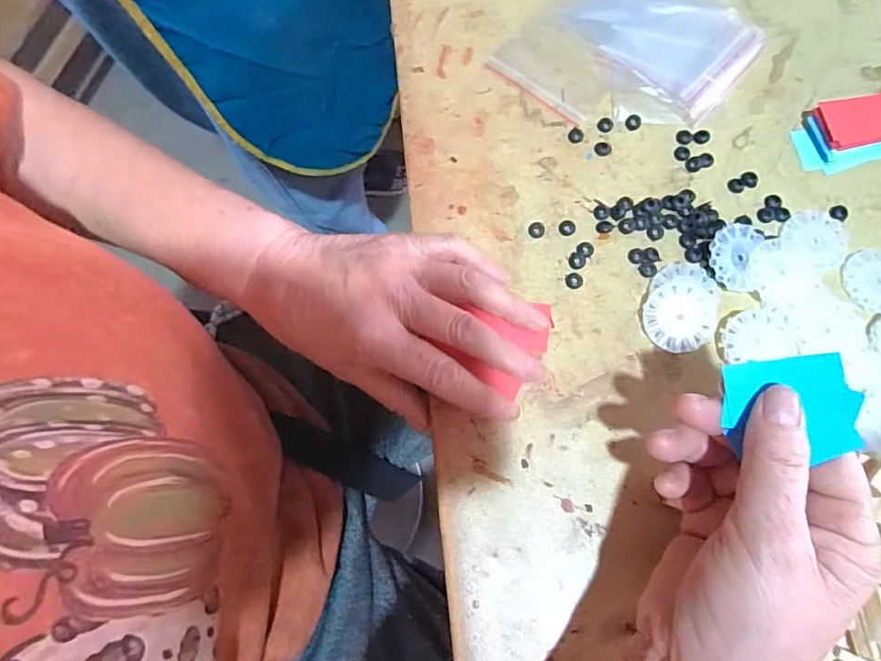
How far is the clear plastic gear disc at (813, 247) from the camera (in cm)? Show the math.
Edge pixels: (786, 221), (844, 261)
Real span: about 4.3 cm
Span in the image = sqrt((844 - 786)^2 + (261 - 221)^2) = 70 px
Focal length: about 520 px
Depth = focal length * real span / span in the image = 520 * 4.3 / 70 = 31.9 cm
